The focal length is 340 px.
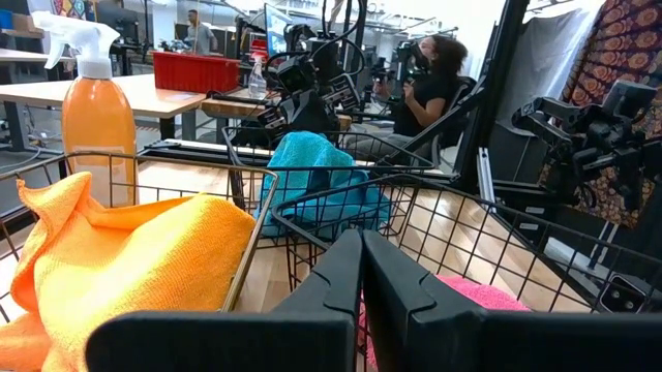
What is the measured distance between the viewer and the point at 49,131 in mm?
3248

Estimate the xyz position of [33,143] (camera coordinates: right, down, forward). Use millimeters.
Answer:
(-2817, -427, 3110)

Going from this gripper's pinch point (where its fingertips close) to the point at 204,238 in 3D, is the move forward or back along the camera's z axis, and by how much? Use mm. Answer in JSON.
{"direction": "forward", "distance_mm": 129}

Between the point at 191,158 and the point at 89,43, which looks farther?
the point at 191,158

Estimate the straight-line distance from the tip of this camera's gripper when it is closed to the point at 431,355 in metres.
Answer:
0.058

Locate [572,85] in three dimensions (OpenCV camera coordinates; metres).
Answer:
(1.882, -0.815, 2.611)

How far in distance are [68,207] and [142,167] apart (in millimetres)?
416

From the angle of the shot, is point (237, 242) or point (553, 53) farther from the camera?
point (553, 53)

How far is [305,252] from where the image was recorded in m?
0.458

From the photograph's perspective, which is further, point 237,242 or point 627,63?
point 627,63

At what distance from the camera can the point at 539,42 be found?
3060 mm

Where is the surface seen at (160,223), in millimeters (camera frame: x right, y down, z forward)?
(-135, 28, 261)

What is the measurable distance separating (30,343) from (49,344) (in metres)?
0.011

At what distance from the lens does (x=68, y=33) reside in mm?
355

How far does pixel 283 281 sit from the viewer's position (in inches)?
15.55

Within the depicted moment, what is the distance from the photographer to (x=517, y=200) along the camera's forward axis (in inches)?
31.35

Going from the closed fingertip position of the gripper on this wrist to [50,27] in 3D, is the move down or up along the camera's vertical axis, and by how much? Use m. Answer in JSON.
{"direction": "up", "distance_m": 0.186}

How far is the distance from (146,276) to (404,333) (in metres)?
0.187

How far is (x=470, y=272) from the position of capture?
0.467 metres

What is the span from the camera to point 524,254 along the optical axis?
53.6cm

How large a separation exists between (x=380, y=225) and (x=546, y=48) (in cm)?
330.4

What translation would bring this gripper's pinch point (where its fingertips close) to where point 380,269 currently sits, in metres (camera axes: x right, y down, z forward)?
(0.001, 0.000, -0.031)

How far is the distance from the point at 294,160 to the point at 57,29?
29.5 centimetres

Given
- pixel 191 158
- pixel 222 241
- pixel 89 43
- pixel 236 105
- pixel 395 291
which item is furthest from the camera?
pixel 236 105

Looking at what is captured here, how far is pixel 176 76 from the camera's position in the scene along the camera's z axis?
1.924 meters

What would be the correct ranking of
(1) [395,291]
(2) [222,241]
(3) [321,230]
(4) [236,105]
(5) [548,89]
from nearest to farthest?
(1) [395,291]
(2) [222,241]
(3) [321,230]
(4) [236,105]
(5) [548,89]

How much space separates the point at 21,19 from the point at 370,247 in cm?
537.4
